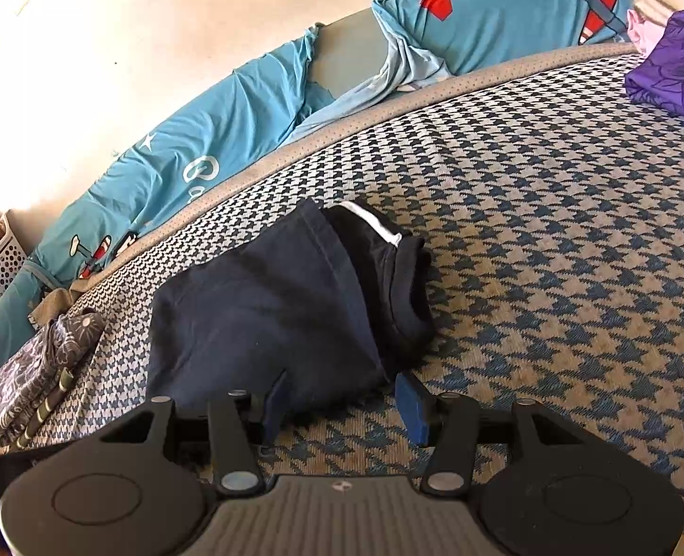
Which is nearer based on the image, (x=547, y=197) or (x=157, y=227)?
(x=547, y=197)

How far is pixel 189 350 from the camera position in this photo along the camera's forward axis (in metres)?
0.289

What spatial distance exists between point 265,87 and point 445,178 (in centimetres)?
34.7

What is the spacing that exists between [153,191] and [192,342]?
16.24 inches

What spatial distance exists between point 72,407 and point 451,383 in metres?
0.501

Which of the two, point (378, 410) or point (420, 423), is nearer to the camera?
point (420, 423)

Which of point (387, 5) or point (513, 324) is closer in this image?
point (513, 324)

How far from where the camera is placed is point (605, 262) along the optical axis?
0.180 metres

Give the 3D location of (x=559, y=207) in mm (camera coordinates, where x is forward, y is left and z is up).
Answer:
(231, -167, 56)

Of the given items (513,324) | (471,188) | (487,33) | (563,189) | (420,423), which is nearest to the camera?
(420,423)

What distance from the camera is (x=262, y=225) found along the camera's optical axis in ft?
1.374

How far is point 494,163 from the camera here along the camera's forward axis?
0.299 meters

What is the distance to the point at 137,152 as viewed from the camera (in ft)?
1.811

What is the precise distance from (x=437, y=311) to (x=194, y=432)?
17.8 cm

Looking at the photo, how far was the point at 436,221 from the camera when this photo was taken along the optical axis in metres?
0.286

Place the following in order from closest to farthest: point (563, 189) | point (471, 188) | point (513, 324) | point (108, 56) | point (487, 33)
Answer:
point (513, 324) → point (563, 189) → point (471, 188) → point (487, 33) → point (108, 56)

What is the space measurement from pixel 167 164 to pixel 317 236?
427mm

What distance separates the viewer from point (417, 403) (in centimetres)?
9.5

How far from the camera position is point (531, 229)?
23.1 cm

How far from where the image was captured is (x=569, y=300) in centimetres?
17.8

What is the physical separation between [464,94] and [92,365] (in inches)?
25.98

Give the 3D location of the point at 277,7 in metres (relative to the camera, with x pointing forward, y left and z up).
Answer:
(0.465, 0.110, 0.467)

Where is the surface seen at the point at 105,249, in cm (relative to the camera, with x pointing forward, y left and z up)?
(65.1, 52.3, 7.0)
